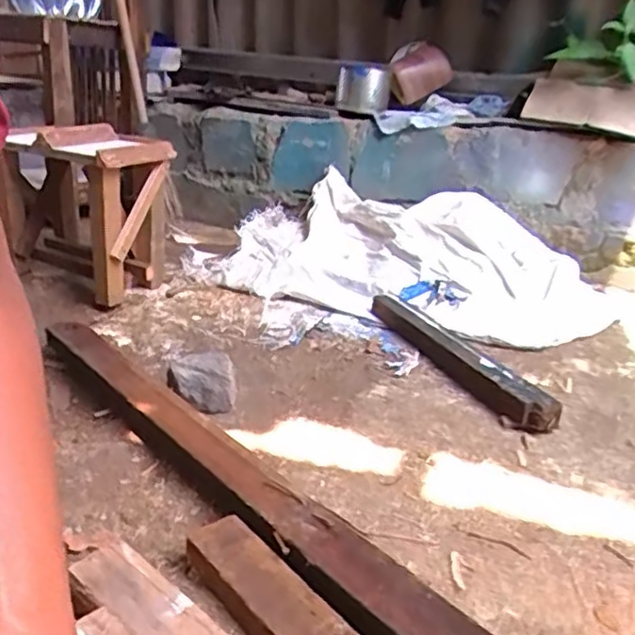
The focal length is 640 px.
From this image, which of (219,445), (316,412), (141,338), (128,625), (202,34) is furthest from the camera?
(202,34)

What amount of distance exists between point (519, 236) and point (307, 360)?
26.22 inches

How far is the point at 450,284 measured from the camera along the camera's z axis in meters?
1.32

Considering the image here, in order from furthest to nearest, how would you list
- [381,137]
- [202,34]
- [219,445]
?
[202,34] → [381,137] → [219,445]

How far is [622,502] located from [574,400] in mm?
262

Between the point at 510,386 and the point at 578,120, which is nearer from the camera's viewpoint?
the point at 510,386

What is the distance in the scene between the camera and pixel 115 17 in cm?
176.4

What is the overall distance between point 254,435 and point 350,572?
0.33 meters

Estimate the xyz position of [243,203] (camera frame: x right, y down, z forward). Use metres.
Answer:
(-0.213, -0.327, 1.845)

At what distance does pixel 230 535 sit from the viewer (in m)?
0.66

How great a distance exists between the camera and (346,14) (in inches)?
81.09

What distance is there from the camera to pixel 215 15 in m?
2.33

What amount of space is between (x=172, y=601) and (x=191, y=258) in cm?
106.3

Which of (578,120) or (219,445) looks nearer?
(219,445)

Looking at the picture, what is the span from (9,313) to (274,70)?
6.714ft

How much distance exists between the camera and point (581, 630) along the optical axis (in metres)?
0.62

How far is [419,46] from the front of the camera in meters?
1.90

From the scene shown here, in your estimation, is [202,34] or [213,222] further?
[202,34]

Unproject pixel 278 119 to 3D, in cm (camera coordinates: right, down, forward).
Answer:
(-10.8, -54.7, 176.7)

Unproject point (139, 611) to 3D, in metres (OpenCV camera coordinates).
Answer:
(-0.157, 0.261, 0.567)

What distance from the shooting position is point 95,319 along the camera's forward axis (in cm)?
127.3

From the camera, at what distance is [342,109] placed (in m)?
1.72

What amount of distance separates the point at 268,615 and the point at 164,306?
85.5cm
